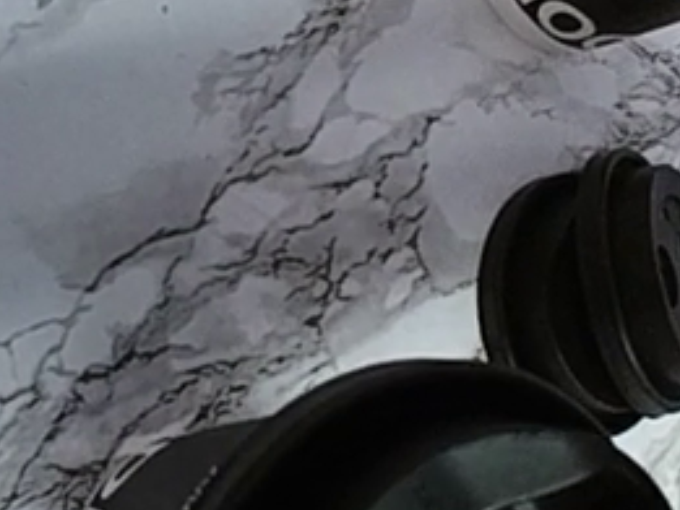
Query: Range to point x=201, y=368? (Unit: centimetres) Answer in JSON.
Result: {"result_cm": 22.1}
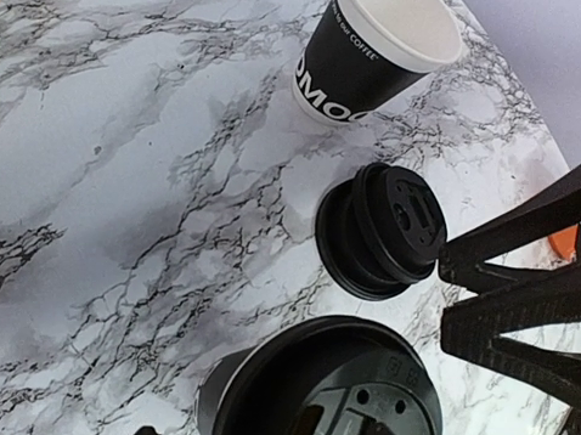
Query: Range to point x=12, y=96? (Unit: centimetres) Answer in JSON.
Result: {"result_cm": 21.6}
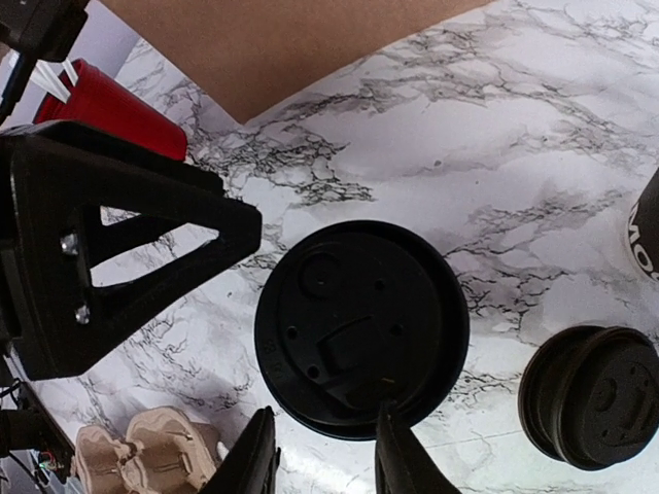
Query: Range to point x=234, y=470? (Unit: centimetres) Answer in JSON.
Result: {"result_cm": 6.3}
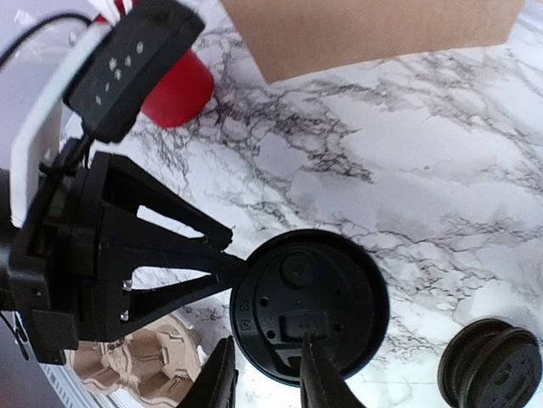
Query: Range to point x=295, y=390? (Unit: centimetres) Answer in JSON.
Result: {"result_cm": 23.1}
